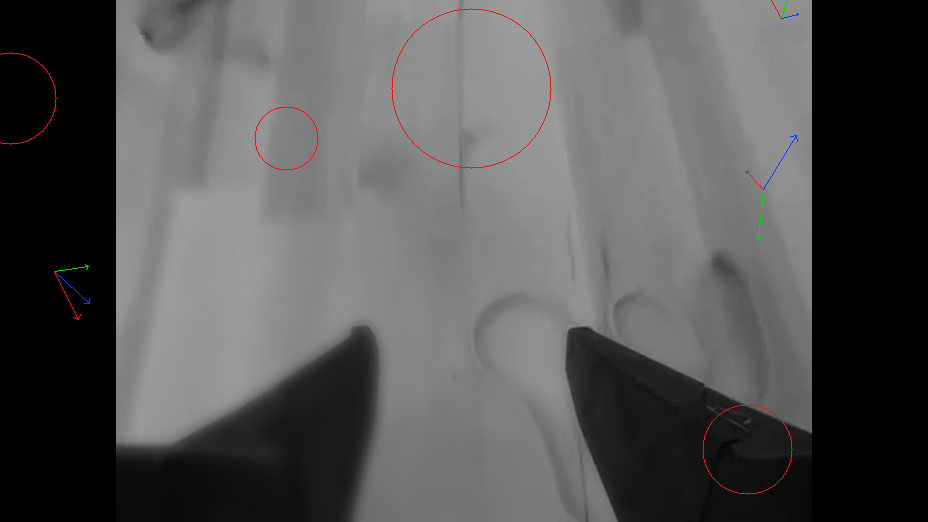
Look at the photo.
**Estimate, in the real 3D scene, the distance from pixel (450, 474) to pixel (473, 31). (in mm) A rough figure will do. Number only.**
200

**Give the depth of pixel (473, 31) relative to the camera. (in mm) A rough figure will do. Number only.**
233

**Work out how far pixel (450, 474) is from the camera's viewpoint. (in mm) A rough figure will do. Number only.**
158

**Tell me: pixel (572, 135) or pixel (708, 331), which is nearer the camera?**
pixel (708, 331)

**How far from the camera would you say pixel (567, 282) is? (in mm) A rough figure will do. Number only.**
181

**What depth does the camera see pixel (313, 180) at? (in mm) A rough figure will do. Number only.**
206

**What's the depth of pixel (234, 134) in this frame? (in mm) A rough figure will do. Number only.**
220

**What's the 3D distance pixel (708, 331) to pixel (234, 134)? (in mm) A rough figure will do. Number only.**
220

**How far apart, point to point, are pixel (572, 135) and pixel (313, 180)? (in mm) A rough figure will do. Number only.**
115

